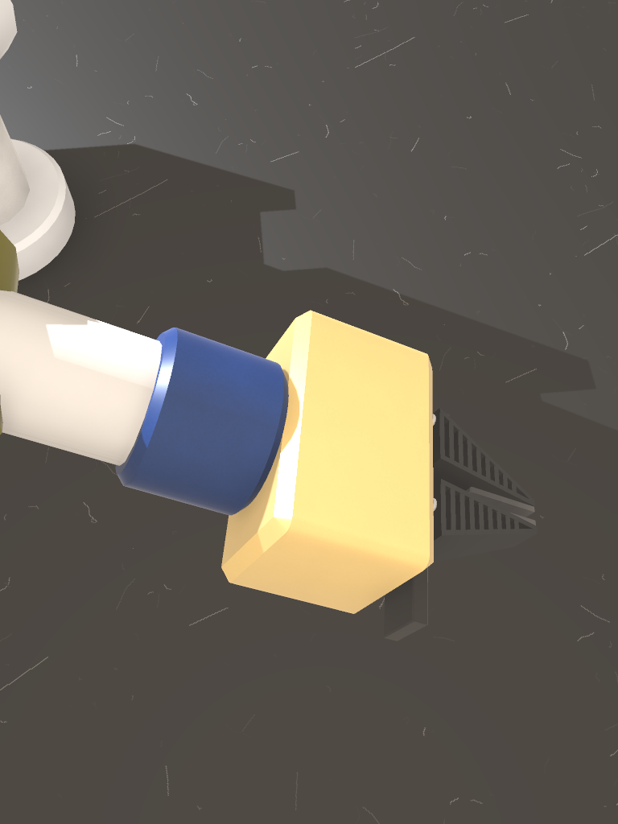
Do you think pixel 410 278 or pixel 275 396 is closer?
pixel 275 396

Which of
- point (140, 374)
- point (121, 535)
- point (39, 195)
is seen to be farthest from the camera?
point (39, 195)

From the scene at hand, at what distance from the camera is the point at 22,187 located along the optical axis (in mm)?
599

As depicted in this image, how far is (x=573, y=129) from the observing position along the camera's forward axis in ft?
2.238

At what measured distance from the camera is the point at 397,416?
11.15 inches

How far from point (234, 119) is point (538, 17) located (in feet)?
0.966

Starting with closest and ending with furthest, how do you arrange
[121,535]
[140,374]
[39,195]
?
[140,374] < [121,535] < [39,195]

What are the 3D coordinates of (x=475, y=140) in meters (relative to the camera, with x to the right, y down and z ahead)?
(0.135, -0.220, 0.678)

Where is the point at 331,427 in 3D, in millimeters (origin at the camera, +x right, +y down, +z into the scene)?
(7, 5, 268)

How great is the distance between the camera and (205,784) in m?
0.454

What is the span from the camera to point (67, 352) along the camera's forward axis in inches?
9.69

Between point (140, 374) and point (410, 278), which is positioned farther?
point (410, 278)

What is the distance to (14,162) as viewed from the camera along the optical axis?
581 millimetres

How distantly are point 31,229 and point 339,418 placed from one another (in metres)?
0.405

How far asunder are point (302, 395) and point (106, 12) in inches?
24.83

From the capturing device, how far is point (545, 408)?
56.1cm

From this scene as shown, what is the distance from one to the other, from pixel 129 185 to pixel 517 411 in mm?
347

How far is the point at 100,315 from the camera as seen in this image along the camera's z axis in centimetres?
60.1

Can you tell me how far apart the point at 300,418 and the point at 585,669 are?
307 millimetres

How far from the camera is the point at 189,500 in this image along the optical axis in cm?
26.9

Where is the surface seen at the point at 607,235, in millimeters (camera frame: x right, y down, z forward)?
(225, -133, 630)

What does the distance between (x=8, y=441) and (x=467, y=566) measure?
30.8cm

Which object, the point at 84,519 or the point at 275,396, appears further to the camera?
the point at 84,519
